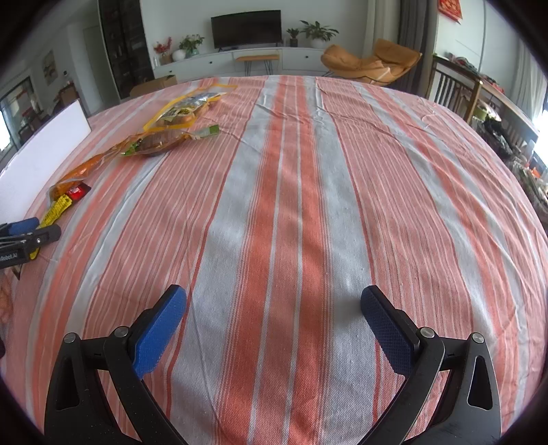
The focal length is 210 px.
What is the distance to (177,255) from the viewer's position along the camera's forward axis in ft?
0.446

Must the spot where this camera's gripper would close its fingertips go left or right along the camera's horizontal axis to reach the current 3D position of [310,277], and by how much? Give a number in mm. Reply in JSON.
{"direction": "right", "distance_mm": 23}

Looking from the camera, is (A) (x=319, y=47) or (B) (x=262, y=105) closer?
(B) (x=262, y=105)

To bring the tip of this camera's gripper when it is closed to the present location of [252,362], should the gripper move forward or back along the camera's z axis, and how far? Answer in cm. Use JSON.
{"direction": "back", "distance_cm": 3.4}

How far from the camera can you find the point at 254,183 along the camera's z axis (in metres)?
0.175

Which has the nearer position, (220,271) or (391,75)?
(220,271)

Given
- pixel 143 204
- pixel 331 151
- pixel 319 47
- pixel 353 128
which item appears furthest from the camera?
pixel 319 47

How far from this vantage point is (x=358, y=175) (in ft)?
0.588

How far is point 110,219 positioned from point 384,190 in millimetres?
257

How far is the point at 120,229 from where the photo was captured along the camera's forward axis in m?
0.152

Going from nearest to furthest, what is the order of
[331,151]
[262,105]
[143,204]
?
[143,204], [331,151], [262,105]

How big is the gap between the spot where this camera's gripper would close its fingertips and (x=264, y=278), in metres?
0.008

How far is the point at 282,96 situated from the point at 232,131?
0.146 m

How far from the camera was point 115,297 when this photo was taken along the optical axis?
0.377ft

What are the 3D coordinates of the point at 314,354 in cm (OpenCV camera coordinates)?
(2.3, 6.8, 9.6)

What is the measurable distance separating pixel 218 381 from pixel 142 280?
84mm

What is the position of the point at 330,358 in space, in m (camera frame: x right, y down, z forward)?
(0.032, 0.071, 0.094)

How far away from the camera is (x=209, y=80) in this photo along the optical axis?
40.9cm

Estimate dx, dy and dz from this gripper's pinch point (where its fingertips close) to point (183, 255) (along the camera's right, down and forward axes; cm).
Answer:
(-6.2, -1.7, 0.7)

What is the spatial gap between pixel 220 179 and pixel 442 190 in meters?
0.226

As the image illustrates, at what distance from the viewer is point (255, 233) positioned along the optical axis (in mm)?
145

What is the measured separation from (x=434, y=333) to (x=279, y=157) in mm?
186

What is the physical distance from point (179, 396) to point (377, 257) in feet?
0.496

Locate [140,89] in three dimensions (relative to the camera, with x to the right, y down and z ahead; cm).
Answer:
(-175.1, -183.1, 197.6)

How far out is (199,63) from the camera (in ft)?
6.642

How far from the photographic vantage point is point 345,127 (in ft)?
0.778

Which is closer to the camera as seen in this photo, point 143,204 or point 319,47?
point 143,204
